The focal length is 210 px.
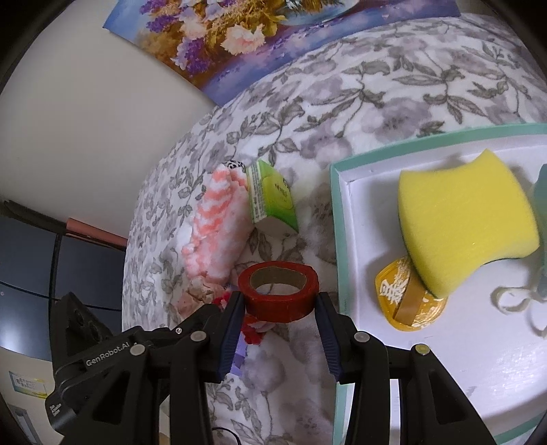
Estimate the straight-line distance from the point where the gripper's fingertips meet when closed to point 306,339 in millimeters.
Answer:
64

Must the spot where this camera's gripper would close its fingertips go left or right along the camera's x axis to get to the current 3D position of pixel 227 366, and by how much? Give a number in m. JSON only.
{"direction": "left", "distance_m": 0.022}

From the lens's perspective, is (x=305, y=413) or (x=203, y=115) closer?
(x=305, y=413)

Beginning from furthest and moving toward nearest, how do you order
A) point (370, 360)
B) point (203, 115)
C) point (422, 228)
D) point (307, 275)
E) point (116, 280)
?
point (116, 280) > point (203, 115) > point (307, 275) > point (422, 228) > point (370, 360)

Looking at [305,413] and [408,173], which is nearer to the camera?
[408,173]

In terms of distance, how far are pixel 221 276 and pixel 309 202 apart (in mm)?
118

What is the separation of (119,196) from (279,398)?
104.0cm

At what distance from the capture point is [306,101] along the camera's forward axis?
0.743 ft

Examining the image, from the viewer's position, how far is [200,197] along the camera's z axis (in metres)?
0.328

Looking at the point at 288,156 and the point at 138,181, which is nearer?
the point at 288,156

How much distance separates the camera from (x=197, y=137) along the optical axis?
419 mm

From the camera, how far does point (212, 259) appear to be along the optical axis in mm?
212

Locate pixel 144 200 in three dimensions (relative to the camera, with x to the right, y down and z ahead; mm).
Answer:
(-426, -132, 571)

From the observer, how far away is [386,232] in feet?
0.471

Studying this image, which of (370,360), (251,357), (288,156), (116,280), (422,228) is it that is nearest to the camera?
(370,360)

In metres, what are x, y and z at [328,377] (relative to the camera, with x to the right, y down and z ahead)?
(0.042, 0.112, 0.143)

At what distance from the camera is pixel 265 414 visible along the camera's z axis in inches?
6.46

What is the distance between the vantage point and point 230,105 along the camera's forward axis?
36.2 cm

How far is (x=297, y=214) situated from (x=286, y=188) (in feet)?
0.093

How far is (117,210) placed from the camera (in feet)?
2.922

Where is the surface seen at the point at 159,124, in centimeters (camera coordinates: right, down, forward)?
(-34.2, -33.8, 46.9)

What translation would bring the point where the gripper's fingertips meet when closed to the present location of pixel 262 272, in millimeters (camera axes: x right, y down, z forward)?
(-11, -15, 12)

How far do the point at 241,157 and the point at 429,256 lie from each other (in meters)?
0.265

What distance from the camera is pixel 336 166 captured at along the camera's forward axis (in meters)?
0.154

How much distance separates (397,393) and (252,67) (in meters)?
0.511

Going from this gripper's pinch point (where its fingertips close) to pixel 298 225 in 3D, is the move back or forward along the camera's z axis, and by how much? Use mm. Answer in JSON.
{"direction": "forward", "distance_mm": 69}

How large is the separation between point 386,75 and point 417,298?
0.244 metres
